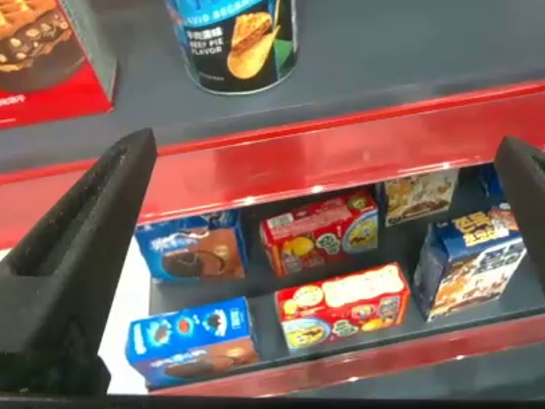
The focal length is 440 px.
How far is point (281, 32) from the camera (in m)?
0.214
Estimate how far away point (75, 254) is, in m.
0.083
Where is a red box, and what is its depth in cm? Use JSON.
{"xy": [346, 306], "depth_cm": 46.8}
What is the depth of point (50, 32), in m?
0.194
